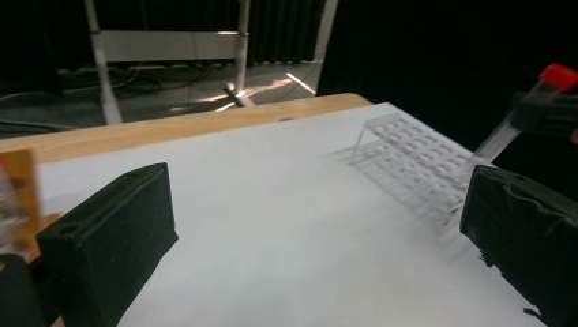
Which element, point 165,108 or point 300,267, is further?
point 165,108

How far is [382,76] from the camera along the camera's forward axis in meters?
1.404

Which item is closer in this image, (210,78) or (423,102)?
(423,102)

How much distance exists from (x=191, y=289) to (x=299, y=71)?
2.395 m

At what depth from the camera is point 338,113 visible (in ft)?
1.869

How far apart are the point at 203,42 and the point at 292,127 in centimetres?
138.4

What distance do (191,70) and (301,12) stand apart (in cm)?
98.1

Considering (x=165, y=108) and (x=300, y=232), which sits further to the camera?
(x=165, y=108)

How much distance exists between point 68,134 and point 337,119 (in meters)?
0.424

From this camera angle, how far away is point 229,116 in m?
0.526

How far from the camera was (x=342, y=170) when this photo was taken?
42.2cm

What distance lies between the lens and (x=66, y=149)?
0.384m

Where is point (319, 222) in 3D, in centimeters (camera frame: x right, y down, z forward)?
(3.5, 6.6, 33.5)

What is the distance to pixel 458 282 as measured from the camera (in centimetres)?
30.1

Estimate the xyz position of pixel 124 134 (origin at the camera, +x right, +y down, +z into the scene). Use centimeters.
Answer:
(-24.2, -4.4, 43.3)

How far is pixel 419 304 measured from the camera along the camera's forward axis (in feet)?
0.899

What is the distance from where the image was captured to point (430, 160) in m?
0.353

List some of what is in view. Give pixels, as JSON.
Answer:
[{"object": "clear plastic tube rack", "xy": [416, 164]}]
